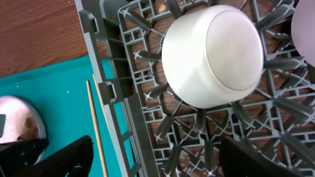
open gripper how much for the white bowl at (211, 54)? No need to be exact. 4 in
